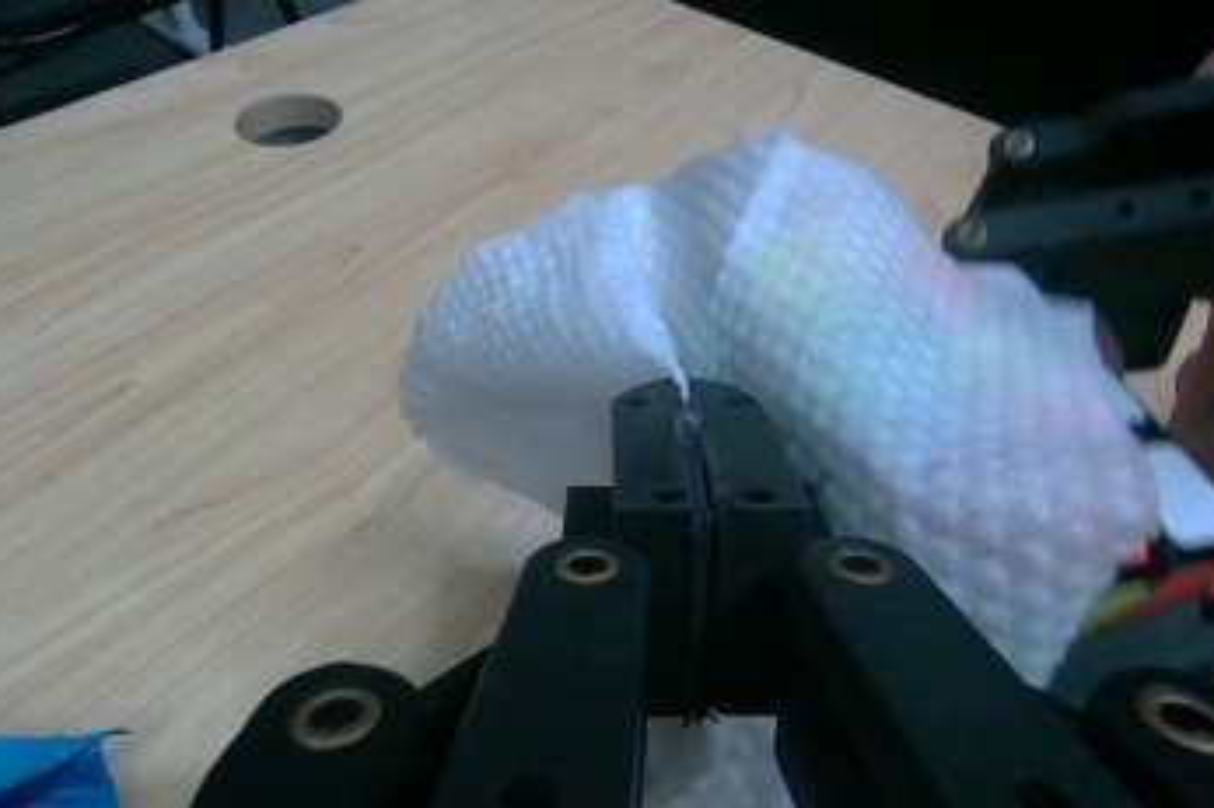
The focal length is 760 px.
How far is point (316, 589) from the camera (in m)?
0.209
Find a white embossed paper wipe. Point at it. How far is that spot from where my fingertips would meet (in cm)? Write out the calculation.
Where the fingertips would meet: pixel (673, 470), depth ≈ 11.4 cm
White embossed paper wipe: pixel (848, 369), depth ≈ 9.9 cm
Forward = object depth - fingertip depth = 9.9 - 11.4 = -1.5 cm
Right of the fingertips ≈ 2.2 cm
Down from the fingertips ≈ -1.4 cm
Distance = √(forward² + right² + down²) = √((-1.5)² + 2.2² + (-1.4)²) = 3.0 cm
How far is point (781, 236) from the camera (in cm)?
11.2
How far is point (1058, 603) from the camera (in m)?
0.087
